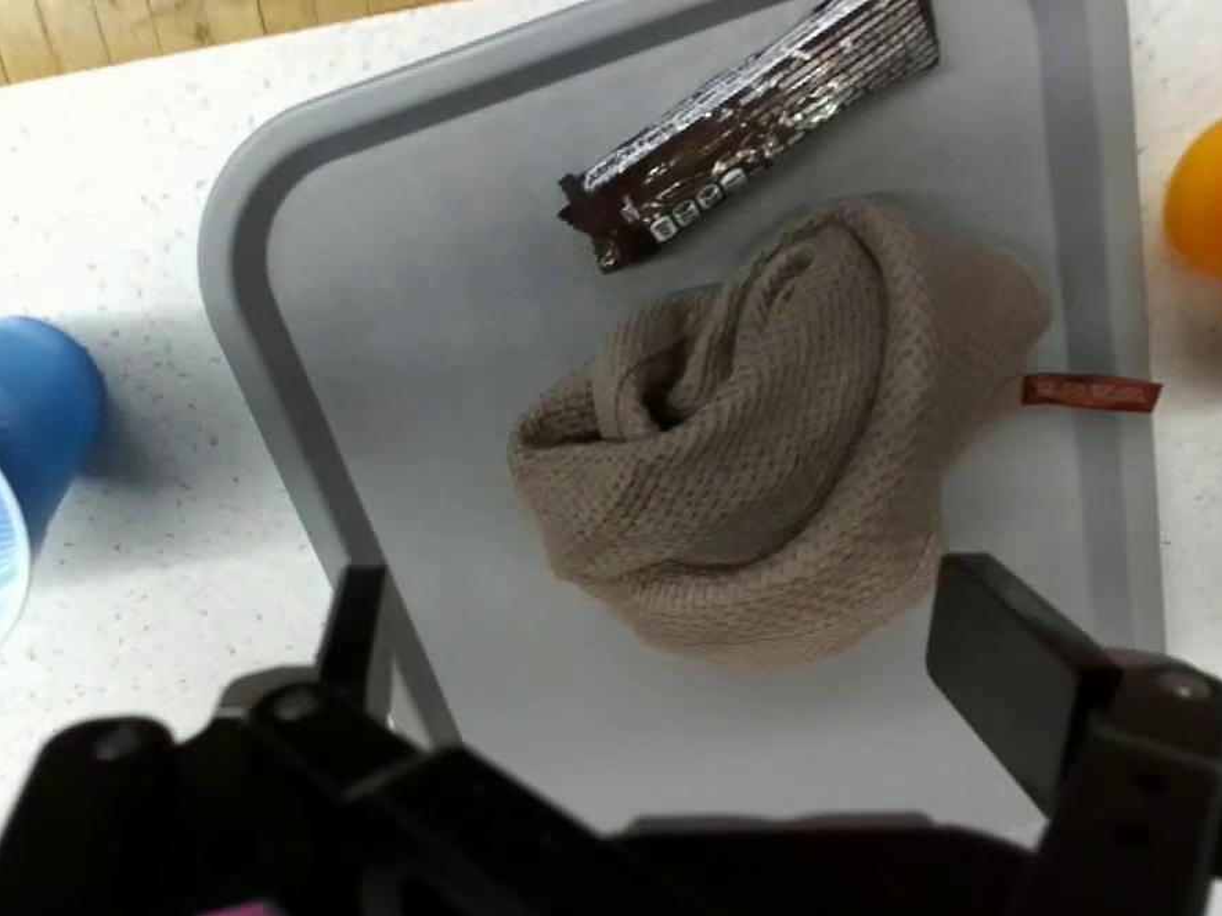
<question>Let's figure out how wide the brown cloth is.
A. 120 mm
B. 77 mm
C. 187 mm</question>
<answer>A</answer>
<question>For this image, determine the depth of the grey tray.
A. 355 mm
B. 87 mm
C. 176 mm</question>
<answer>A</answer>
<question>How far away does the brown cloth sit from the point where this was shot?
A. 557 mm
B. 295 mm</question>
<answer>B</answer>
